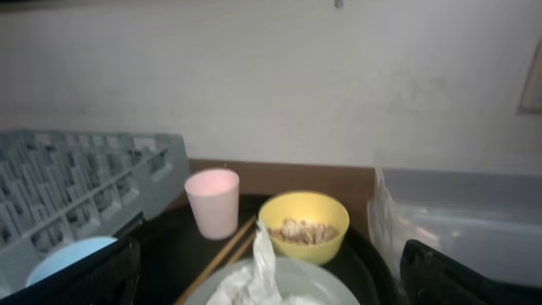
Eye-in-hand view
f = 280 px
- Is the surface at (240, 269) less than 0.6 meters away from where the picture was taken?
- yes
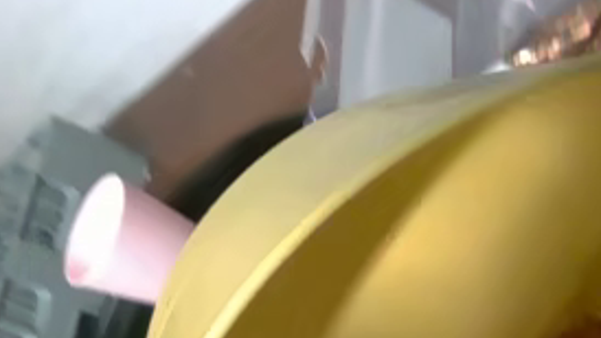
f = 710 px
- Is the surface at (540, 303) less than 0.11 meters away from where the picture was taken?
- no
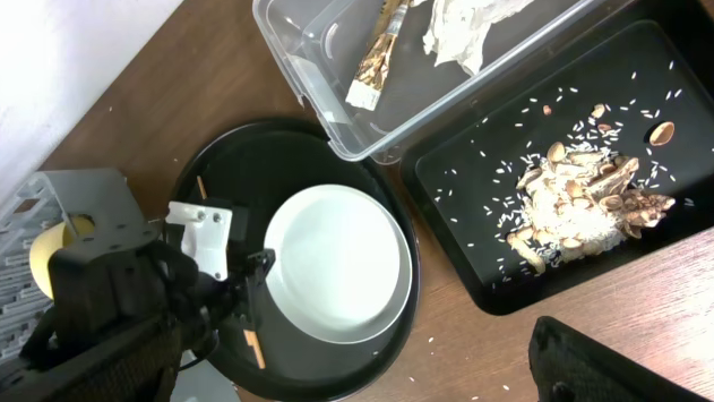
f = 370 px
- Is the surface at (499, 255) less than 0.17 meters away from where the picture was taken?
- no
